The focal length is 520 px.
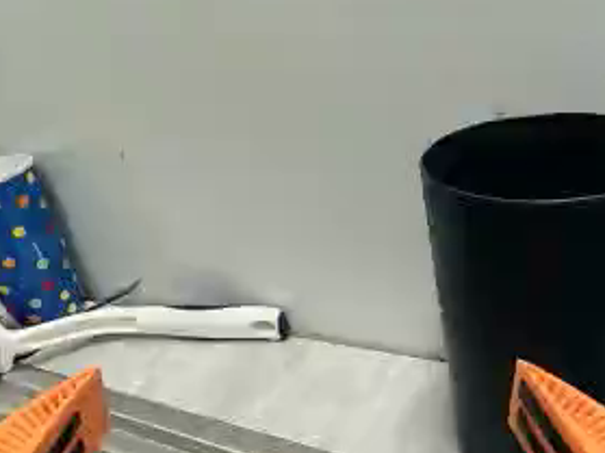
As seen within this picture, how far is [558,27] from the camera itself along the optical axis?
0.23 metres

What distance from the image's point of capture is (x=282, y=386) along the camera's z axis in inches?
13.50

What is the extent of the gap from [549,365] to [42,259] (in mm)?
398

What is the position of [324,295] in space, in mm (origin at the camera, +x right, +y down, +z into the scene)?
(15, 50, 365)

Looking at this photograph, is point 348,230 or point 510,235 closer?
point 510,235

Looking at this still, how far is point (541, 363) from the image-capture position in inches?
7.56

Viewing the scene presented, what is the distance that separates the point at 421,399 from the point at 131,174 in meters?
0.27

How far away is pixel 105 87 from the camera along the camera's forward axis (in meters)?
0.38

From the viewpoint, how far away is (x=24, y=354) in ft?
1.40

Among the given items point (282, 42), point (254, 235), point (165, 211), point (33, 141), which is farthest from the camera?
point (33, 141)

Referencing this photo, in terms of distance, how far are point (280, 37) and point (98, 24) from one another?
138mm

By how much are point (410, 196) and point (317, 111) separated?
2.86 inches

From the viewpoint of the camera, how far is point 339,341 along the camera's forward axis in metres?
0.38

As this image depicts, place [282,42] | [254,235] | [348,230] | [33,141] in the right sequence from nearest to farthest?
1. [282,42]
2. [348,230]
3. [254,235]
4. [33,141]

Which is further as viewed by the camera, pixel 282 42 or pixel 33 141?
pixel 33 141

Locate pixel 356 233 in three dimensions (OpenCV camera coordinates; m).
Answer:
(0.034, 0.005, 0.330)

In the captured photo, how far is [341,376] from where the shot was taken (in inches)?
13.46

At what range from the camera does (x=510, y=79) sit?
0.819 feet

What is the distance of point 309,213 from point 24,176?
240 mm

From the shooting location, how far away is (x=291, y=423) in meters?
0.31

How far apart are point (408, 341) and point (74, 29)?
31.1 centimetres

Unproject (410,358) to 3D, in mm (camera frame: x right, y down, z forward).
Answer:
(73, 90, 344)
